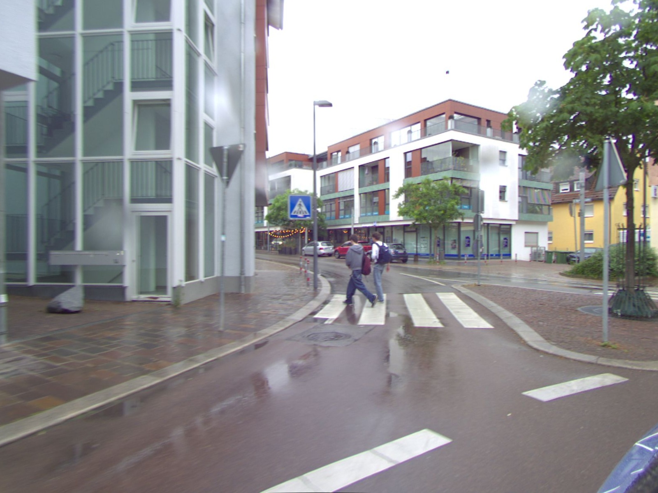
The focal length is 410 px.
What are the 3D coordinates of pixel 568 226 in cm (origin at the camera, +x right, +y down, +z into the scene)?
(2689, -222, 4636)

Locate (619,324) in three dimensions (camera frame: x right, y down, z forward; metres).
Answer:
(5.07, 1.31, 7.26)

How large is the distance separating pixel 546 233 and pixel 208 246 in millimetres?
36291

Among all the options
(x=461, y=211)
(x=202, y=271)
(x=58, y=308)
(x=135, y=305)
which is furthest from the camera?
(x=461, y=211)

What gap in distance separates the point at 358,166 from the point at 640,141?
33.8 m

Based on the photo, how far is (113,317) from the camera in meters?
7.72

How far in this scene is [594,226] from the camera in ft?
144

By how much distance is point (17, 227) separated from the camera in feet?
39.6

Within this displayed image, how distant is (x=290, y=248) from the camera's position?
1740 inches

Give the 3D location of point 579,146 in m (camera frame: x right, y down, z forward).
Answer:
(4.93, -1.90, 8.14)

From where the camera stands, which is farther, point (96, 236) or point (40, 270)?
point (40, 270)

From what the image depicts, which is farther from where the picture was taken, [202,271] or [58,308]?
[202,271]

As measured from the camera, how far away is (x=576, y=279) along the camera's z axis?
54.4 feet

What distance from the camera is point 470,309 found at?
9189 mm

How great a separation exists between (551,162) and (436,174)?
2422cm

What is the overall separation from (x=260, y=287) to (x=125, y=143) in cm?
572

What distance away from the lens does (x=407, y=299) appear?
11.0 m

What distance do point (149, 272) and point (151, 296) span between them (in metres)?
1.54

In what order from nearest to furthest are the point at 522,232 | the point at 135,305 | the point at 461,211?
1. the point at 135,305
2. the point at 461,211
3. the point at 522,232

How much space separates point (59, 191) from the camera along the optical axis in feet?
40.6

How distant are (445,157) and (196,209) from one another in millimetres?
26187

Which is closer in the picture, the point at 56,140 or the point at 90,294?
the point at 90,294

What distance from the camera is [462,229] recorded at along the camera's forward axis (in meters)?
33.2
